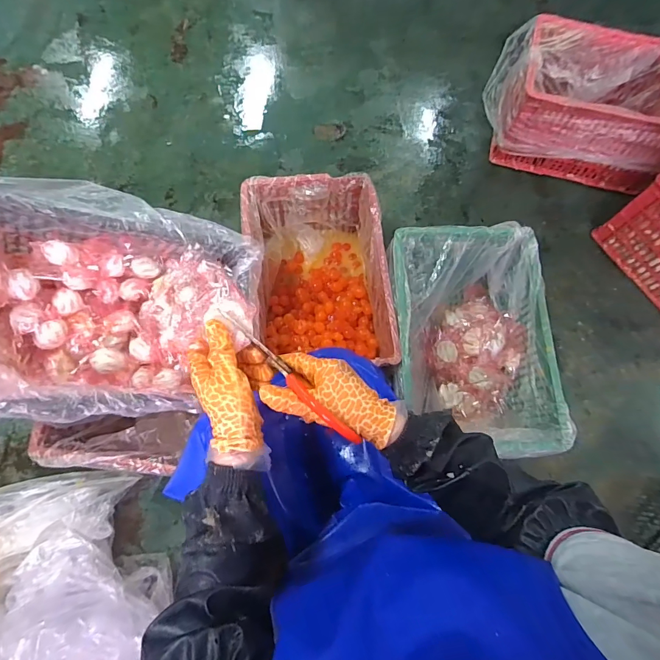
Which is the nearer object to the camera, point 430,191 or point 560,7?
point 430,191

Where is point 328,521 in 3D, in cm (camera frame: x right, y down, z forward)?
(-0.2, 26.7, 54.2)

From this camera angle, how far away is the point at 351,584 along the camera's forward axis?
352 millimetres

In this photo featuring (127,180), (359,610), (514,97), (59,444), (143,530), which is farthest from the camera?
(127,180)

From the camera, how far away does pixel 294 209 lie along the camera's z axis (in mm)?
926

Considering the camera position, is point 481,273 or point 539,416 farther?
point 481,273

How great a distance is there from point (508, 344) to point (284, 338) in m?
0.514

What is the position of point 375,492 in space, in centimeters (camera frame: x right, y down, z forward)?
(6.2, 21.9, 52.5)

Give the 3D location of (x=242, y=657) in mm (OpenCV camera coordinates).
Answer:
(-73, 272, 322)

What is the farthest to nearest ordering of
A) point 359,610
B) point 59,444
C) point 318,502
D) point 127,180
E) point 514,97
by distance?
point 127,180
point 514,97
point 59,444
point 318,502
point 359,610

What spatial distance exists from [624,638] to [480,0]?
1809 mm

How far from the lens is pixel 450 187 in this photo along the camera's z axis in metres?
1.146

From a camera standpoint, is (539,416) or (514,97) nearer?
(539,416)

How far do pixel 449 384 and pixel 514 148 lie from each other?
0.680 m

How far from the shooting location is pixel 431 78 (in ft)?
4.033

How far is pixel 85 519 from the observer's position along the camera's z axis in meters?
0.800

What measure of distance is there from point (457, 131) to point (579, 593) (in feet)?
4.145

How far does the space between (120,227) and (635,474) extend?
1.201 m

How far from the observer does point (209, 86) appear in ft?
4.061

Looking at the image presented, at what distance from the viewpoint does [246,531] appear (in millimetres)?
376

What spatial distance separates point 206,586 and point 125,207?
0.583 meters

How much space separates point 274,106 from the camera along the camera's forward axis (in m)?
1.220

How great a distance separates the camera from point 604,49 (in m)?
0.964
